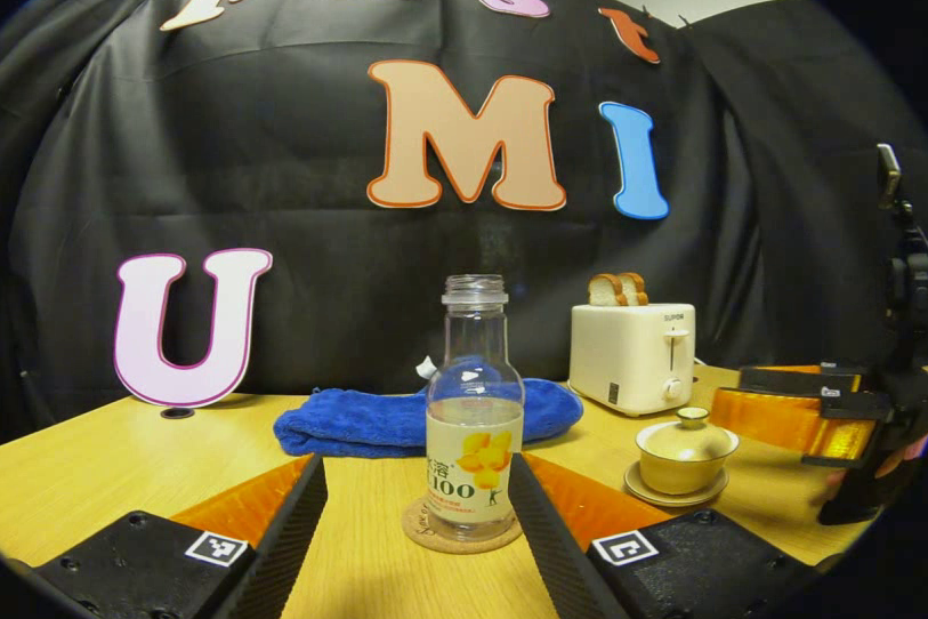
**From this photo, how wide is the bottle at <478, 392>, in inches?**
2.1in

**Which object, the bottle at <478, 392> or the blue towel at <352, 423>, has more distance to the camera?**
The blue towel

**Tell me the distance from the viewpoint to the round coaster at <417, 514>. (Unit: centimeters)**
22.1cm

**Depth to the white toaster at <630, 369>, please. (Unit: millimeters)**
394mm

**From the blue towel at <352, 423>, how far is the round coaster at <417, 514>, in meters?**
0.155m

